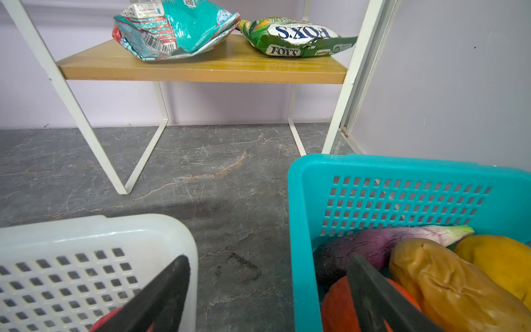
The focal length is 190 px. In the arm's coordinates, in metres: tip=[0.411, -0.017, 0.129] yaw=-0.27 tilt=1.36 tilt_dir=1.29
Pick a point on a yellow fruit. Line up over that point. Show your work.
Yellow fruit: pixel (482, 247)
Spot straight below the gripper: (262, 328)
Error right in the picture ≈ 0.198 m
Error up in the picture ≈ 0.041 m
Picture right, in the arm's axes = (cos(yaw), sin(yaw)) = (cos(-0.27), sin(-0.27)) = (0.964, -0.267)
Picture up, in the arm's axes = (-sin(yaw), cos(yaw)) = (0.267, 0.964)
Move = error right × picture right + error up × picture up = 0.198 × (0.964, -0.267) + 0.041 × (0.267, 0.964) = (0.202, -0.013) m
New position = tip + move = (0.411, -0.017) + (0.202, -0.013) = (0.613, -0.030) m
Length of the move = √(0.202² + (-0.013)²) = 0.202 m
Lined up before moving (within 0.02 m)? 0.202 ≥ 0.02, so no
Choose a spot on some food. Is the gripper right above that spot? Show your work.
Food: pixel (281, 36)
Spot straight below the gripper: (262, 328)
Error right in the picture ≈ 0.015 m
Error up in the picture ≈ 0.200 m
Picture right, in the arm's axes = (cos(yaw), sin(yaw)) = (cos(-0.27), sin(-0.27)) = (0.964, -0.267)
Picture up, in the arm's axes = (-sin(yaw), cos(yaw)) = (0.267, 0.964)
Move = error right × picture right + error up × picture up = 0.015 × (0.964, -0.267) + 0.200 × (0.267, 0.964) = (0.068, 0.189) m
New position = tip + move = (0.411, -0.017) + (0.068, 0.189) = (0.479, 0.172) m
Length of the move = √(0.068² + 0.189²) = 0.201 m
Lined up (within 0.02 m)? 0.201 ≥ 0.02, so no
